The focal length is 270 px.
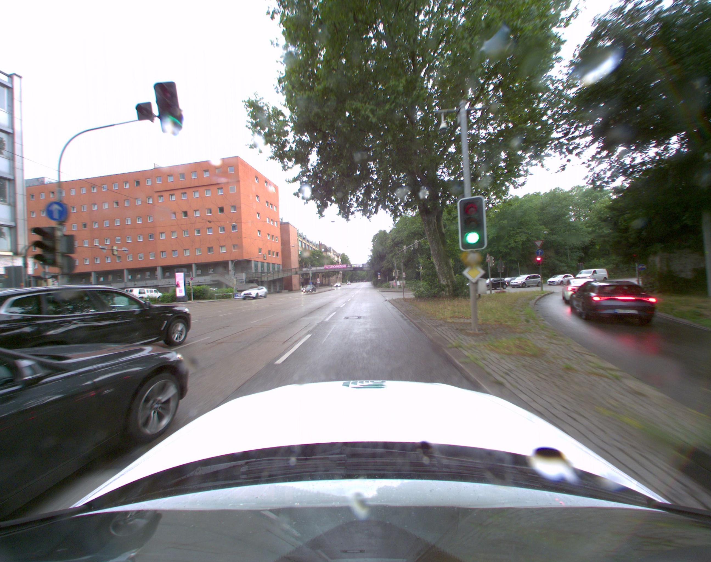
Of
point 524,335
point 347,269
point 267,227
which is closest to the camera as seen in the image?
point 524,335

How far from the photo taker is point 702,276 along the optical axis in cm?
1431

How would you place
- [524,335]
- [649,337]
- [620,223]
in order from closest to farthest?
1. [524,335]
2. [649,337]
3. [620,223]

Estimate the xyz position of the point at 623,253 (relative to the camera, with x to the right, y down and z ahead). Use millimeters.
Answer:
(17942, -1772, 18122)

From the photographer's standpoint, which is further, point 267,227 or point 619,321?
point 267,227

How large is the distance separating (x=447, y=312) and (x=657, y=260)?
15605 millimetres

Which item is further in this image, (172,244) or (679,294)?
(172,244)

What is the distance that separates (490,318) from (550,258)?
58.0 m

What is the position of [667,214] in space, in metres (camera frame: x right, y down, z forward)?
(17.84, -3.74, 15.45)

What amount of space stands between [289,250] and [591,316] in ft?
237

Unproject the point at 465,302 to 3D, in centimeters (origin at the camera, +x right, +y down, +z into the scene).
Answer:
(596, 131, 1506)

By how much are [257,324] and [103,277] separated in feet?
249

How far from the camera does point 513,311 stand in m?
10.7

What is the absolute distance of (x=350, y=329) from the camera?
856 centimetres

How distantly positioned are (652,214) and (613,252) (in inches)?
242

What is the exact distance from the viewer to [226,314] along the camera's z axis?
49.9 feet

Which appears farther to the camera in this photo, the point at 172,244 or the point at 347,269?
the point at 347,269

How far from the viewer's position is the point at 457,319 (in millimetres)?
9018

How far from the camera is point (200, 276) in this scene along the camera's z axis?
190 feet

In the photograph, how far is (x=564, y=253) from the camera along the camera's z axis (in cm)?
6048

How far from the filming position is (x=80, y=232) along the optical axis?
59.3 meters

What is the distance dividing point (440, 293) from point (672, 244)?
42.9 feet

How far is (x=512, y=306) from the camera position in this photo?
1288 cm
